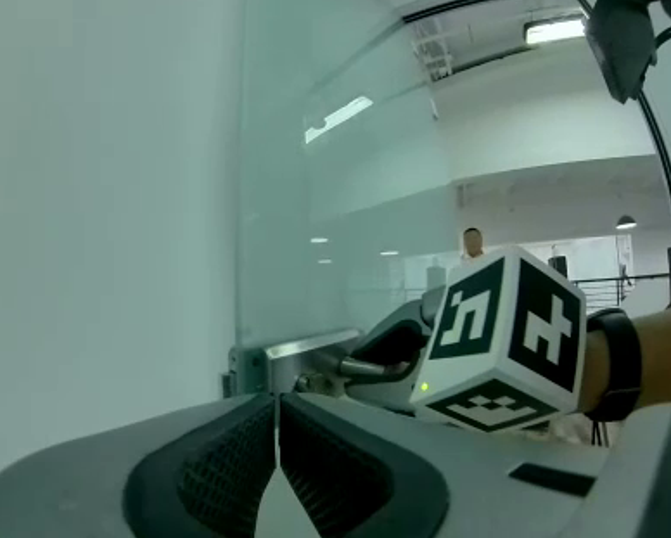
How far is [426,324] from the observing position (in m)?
0.239

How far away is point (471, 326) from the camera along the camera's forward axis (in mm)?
130

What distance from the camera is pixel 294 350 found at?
0.225 metres

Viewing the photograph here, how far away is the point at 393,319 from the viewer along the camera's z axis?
10.36 inches

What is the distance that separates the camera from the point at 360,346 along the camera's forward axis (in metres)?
0.280

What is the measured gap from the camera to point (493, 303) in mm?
122

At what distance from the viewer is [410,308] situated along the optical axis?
0.835 ft
